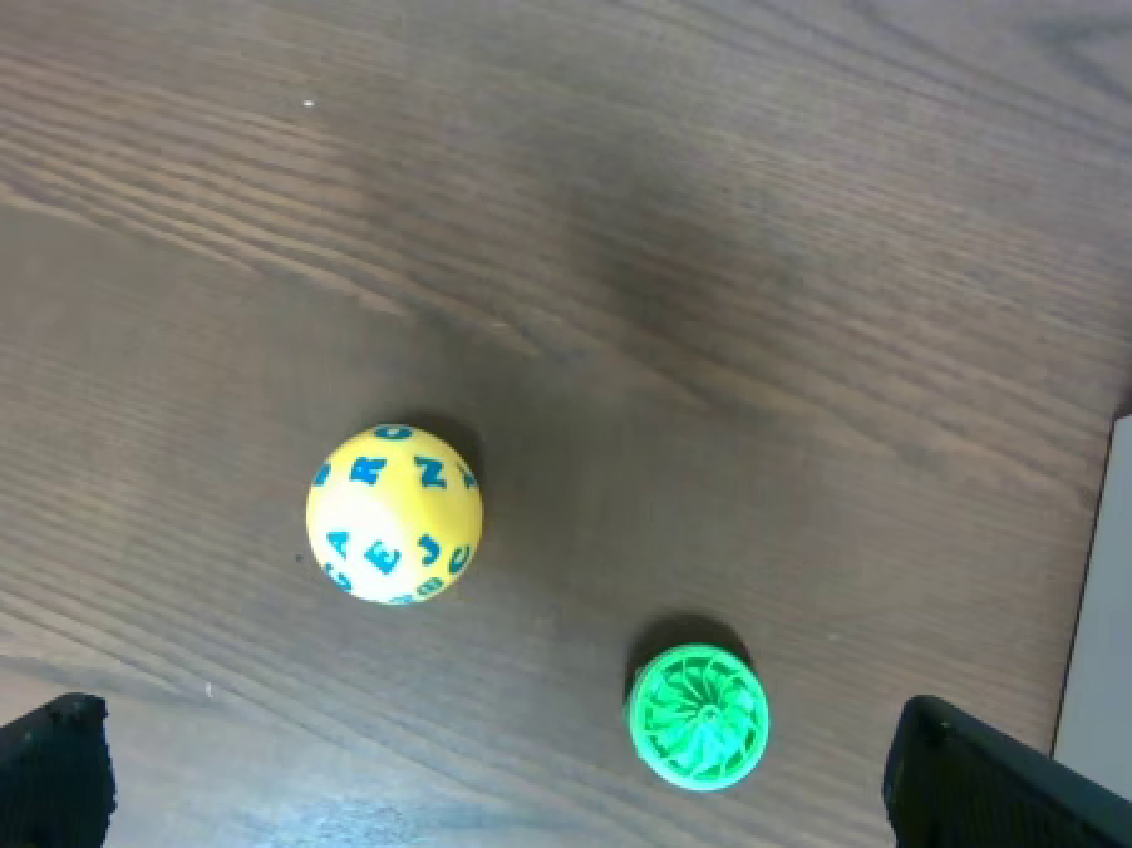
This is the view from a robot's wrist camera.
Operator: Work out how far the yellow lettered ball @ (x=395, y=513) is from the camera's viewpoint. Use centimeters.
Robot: 28.0 cm.
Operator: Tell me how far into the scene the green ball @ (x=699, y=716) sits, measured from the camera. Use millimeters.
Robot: 299 mm.
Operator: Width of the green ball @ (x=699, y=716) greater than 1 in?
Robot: Yes.
